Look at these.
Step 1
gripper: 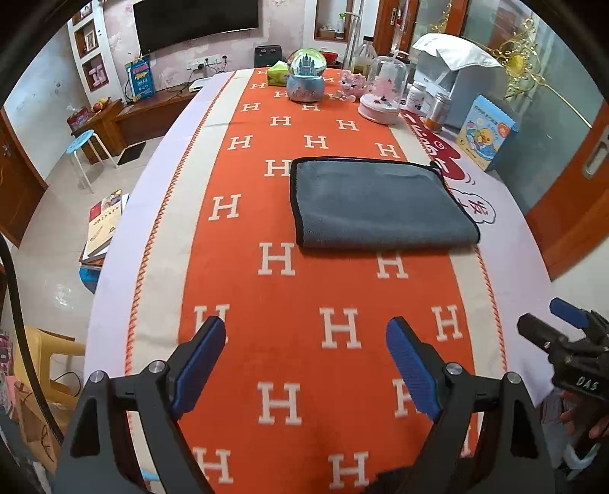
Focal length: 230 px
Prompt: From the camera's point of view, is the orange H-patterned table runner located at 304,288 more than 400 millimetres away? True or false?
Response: False.

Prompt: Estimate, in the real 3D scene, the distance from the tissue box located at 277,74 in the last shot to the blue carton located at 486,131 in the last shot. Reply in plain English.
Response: They're about 608 millimetres apart.

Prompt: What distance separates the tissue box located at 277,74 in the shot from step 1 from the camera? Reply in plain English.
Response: Approximately 548 millimetres.

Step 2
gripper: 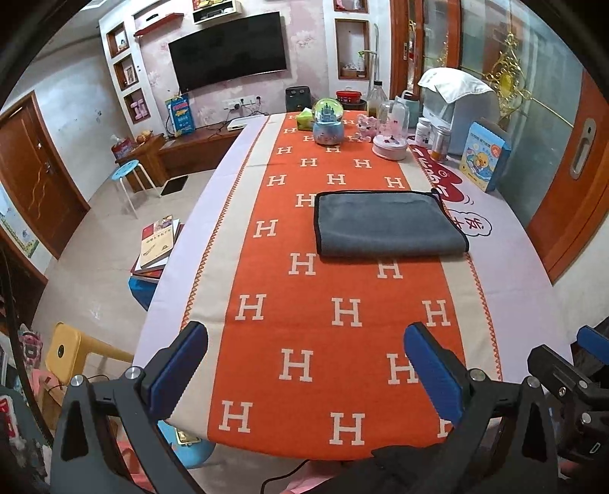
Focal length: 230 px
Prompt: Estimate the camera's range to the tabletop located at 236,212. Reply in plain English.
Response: Approximately 518 millimetres.

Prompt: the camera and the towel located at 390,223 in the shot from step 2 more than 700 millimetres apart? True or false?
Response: False.

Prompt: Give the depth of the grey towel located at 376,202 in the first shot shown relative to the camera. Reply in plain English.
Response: It's roughly 337 millimetres from the lens.

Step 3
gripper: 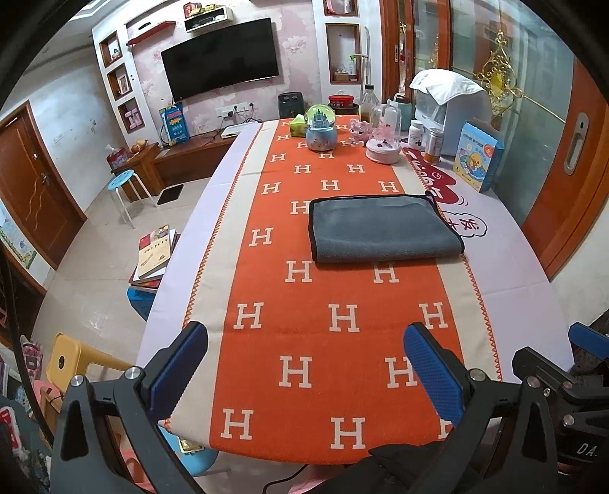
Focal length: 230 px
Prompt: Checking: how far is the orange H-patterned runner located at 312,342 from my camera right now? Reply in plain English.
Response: Close to 331 millimetres.

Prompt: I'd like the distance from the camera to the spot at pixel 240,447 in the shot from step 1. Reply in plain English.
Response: Somewhere near 185 millimetres.

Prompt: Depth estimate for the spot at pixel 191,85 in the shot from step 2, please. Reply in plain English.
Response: It's 1691 millimetres away.

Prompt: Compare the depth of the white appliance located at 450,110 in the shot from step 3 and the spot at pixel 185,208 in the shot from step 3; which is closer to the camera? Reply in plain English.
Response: Pretty sure it's the white appliance located at 450,110 in the shot from step 3.

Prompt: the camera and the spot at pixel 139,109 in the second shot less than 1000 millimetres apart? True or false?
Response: False.

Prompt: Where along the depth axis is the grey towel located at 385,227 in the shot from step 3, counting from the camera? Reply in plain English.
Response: It's 446 millimetres away.

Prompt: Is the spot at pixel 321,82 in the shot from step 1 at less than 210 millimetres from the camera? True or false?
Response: False.

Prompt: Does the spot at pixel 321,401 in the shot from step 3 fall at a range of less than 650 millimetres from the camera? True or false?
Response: True.

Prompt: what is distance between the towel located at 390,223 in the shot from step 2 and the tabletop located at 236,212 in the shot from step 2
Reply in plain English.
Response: Around 338 millimetres, point to point.

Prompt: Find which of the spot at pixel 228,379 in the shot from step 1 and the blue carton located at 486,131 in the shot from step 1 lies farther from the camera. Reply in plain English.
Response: The blue carton located at 486,131 in the shot from step 1, by depth.

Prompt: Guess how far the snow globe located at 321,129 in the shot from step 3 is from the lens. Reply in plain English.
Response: It's roughly 652 millimetres from the lens.

